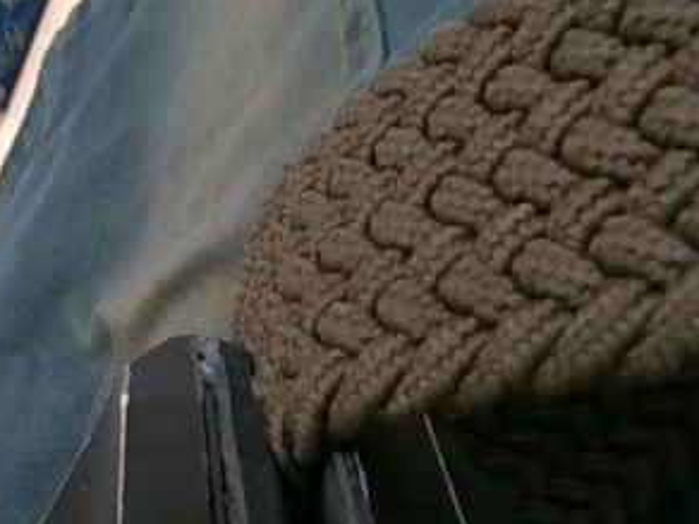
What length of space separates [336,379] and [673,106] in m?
0.029

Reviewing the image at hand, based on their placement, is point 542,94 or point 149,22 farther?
point 149,22

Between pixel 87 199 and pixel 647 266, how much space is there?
0.292 metres

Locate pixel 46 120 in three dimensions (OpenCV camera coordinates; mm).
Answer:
(-138, -65, 420)

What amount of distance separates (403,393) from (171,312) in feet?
0.624

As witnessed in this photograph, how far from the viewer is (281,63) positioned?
247 millimetres

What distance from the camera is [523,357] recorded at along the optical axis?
0.213 feet

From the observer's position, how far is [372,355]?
6.8 centimetres

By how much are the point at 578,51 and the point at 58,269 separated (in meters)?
0.284

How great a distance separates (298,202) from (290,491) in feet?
0.086

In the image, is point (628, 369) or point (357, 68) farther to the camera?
point (357, 68)

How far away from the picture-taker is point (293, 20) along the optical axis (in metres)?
0.249

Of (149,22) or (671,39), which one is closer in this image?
(671,39)

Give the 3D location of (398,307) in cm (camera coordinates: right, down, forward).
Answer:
(0.3, 0.3, 6.9)

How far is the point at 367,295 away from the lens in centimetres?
7.1

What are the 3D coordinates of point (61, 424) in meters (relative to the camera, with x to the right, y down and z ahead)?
(-0.092, 0.052, 0.289)

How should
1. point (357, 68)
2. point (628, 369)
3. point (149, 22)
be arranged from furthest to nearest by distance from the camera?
point (149, 22) > point (357, 68) > point (628, 369)

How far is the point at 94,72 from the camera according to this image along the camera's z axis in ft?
1.225

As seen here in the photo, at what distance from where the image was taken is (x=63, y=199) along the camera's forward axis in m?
0.345

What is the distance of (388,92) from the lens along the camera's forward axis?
0.081 m

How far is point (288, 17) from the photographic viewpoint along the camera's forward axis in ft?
0.828

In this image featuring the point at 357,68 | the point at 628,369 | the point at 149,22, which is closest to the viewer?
the point at 628,369
